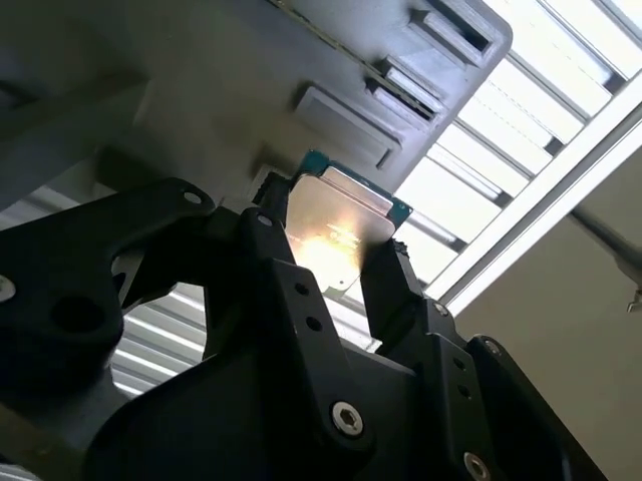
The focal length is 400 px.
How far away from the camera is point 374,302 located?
14.1 cm

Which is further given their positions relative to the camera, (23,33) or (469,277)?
(469,277)

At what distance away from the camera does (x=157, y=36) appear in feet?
0.63

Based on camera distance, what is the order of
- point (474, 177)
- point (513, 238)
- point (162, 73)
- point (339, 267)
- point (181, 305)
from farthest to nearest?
point (181, 305) > point (513, 238) > point (474, 177) > point (162, 73) > point (339, 267)

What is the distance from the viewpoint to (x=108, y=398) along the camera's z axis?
62 millimetres

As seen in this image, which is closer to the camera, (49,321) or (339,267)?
(49,321)

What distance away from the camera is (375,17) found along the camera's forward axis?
186 mm

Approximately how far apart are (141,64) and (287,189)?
0.12 meters

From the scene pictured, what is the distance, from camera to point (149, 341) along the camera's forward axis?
0.31 m

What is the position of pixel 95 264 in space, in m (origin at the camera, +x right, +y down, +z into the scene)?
(-0.041, 0.004, 0.072)

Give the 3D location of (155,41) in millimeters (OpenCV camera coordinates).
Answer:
(-80, -97, 192)

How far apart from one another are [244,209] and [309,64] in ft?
0.37

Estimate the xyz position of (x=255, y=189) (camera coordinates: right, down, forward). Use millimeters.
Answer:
(-36, -28, 222)

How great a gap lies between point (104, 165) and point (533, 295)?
51.7cm

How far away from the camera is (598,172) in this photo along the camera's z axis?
0.23 metres

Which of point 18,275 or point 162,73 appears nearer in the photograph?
point 18,275

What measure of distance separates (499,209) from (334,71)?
133 millimetres

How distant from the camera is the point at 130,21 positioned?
188 millimetres

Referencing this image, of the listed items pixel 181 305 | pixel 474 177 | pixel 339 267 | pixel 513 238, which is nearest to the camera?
pixel 339 267

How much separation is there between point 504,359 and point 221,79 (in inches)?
7.05

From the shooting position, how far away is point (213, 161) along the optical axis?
224mm

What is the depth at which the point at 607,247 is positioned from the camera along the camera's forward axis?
0.44 m

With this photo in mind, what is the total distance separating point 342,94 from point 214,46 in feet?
0.22
